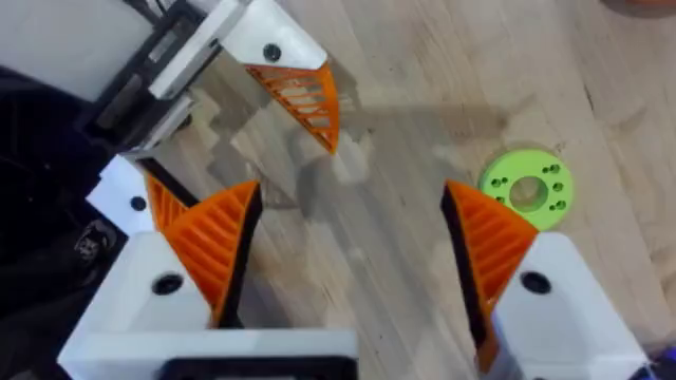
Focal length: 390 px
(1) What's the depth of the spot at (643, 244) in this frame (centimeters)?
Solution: 41.6 centimeters
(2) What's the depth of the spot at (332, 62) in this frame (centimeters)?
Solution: 40.3 centimeters
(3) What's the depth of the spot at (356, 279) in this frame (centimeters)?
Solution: 44.8 centimeters
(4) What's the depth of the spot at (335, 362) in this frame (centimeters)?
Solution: 9.0 centimeters
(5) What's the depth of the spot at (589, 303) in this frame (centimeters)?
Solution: 10.7 centimeters
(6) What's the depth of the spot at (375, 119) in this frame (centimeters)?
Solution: 41.1 centimeters
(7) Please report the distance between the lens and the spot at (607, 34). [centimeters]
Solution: 37.8 centimeters
